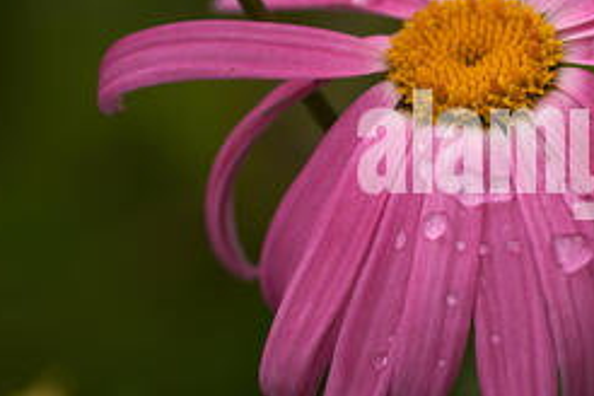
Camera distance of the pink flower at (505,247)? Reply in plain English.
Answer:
Approximately 13.5 cm.
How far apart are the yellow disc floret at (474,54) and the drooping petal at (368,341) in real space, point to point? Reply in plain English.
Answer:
roughly 3.2 cm
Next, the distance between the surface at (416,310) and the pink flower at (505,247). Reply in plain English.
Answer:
Looks like 1.0 cm.
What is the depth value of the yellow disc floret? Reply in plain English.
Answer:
Its depth is about 14.8 cm.
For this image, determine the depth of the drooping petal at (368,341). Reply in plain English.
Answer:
Roughly 13.4 cm.
